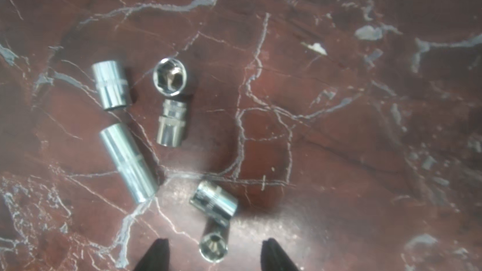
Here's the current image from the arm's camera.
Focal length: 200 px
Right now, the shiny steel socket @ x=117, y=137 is 3 in from the gripper tips.
